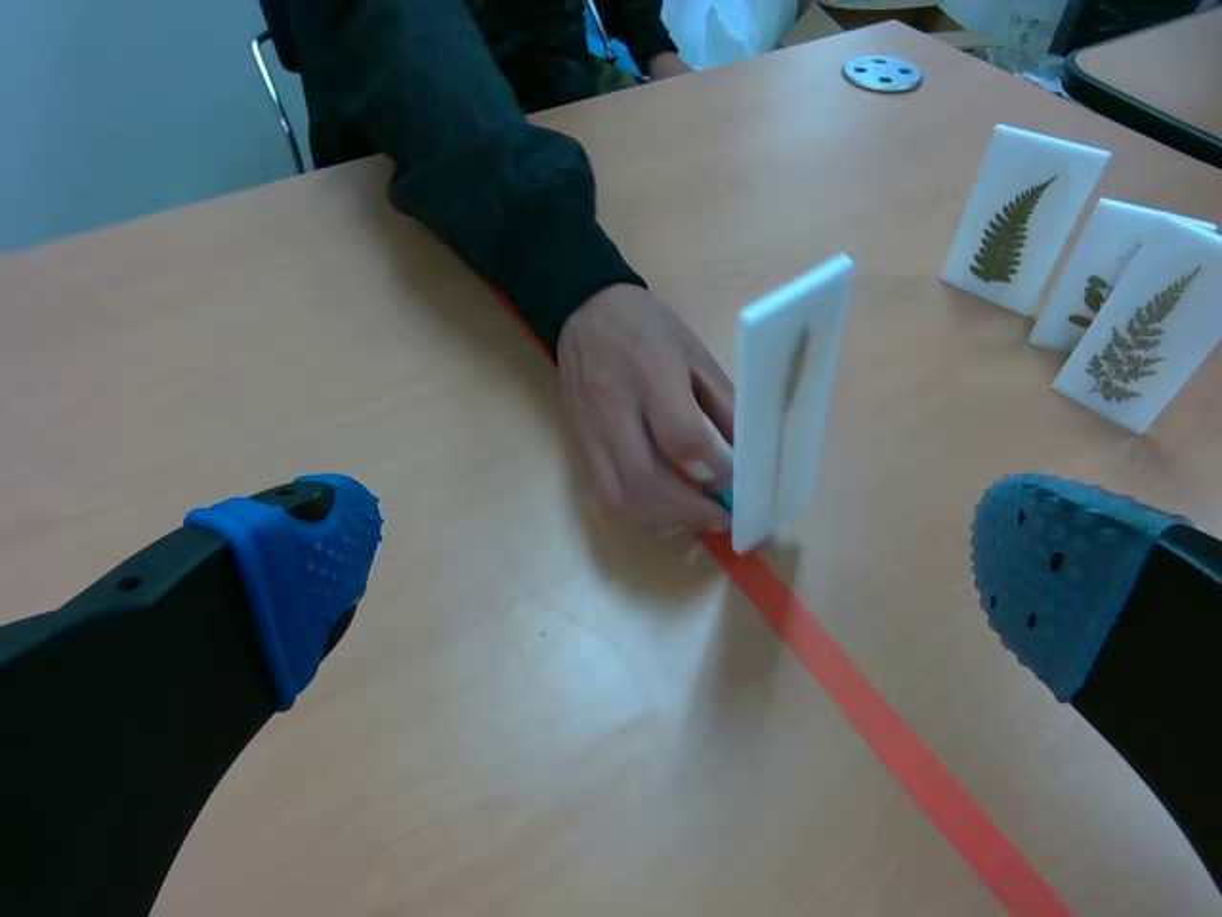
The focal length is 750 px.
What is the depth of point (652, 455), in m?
0.345
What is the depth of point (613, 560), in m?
0.364
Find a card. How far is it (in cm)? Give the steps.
Position in the image: (1037, 180)
Edges: (985, 299), (1054, 137)
Apparent size = √((1054 − 985)² + (299 − 137)²) = 176 px
Actual size ≈ 10.3 cm
Depth = focal length × actual size / apparent size = 750 × 10.3 / 176 = 43.9 cm
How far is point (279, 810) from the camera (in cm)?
29.2
